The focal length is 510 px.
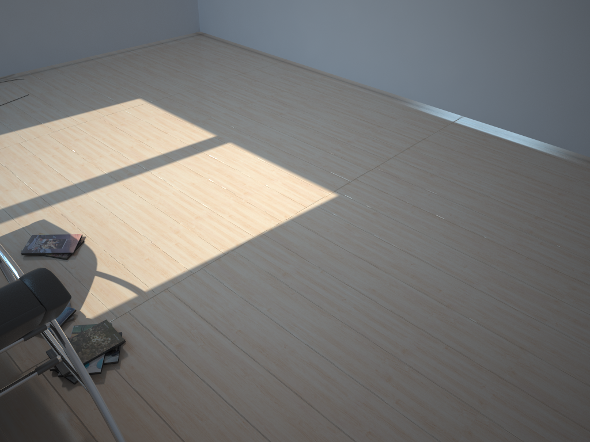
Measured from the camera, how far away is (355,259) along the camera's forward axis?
3.15m

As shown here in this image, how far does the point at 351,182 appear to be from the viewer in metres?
3.92

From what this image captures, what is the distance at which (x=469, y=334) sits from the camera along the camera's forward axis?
267 centimetres

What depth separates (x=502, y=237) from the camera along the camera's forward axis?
11.1 feet

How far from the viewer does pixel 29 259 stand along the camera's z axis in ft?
10.1

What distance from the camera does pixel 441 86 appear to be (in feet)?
16.2

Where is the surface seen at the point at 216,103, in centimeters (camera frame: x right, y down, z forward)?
(-78, -118, 512)

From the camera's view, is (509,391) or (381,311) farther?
(381,311)

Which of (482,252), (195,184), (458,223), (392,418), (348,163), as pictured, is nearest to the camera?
(392,418)

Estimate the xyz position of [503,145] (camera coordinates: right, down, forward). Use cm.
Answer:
(184, -66, 449)

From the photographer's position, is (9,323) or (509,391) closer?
(9,323)

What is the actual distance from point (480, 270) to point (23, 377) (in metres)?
2.47

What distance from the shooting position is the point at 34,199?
3.62 meters

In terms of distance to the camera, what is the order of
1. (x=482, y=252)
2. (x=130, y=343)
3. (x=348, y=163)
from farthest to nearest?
(x=348, y=163), (x=482, y=252), (x=130, y=343)

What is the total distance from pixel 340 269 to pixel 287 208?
2.39 ft

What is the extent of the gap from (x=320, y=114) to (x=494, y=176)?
1751 mm

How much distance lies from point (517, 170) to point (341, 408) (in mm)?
2731

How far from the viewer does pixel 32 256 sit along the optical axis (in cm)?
311

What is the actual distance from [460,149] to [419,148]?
0.36 meters

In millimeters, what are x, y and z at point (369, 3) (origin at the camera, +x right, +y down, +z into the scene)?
(740, -2178, 5104)

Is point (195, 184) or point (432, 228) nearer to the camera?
point (432, 228)

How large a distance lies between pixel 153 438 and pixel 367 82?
4.36 meters

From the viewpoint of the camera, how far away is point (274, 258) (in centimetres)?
314
